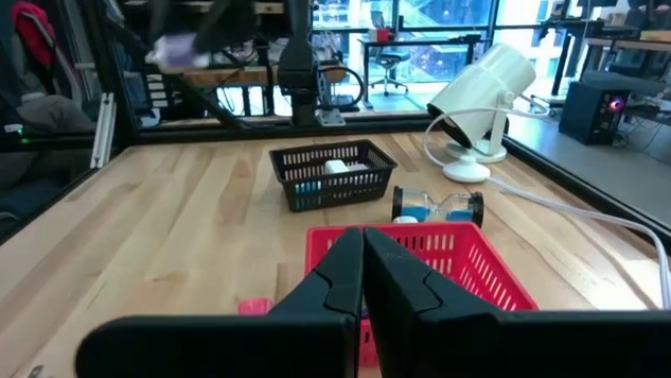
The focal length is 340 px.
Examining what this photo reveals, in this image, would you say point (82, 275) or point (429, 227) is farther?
point (82, 275)

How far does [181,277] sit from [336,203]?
8.10 inches

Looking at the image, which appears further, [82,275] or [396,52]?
[396,52]

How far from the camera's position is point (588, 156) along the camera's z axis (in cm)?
276.1

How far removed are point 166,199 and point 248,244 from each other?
18.0 centimetres

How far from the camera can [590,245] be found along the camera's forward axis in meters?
0.374

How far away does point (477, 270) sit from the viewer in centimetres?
29.3

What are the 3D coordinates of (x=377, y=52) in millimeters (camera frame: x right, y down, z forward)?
(463, -1489, 3755)

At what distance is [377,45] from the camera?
364.7cm

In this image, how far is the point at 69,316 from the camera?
0.296m

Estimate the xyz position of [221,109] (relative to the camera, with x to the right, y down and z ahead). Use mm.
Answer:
(-232, -160, 697)

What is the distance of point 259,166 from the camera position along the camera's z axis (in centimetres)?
59.1

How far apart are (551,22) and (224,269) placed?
13.904 ft

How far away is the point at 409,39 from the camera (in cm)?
381.4

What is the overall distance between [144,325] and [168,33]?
14.12 inches

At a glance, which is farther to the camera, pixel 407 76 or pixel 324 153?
pixel 407 76

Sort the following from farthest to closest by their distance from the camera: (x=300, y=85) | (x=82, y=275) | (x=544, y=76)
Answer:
(x=544, y=76) > (x=300, y=85) > (x=82, y=275)

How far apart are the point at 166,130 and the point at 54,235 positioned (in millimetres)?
368

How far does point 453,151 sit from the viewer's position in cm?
60.9

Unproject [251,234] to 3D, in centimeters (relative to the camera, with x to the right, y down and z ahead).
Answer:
(-9.9, 5.3, 40.8)

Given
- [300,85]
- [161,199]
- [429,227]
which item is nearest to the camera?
[429,227]

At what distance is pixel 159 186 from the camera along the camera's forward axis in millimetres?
527

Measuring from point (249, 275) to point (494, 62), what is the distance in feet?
1.606
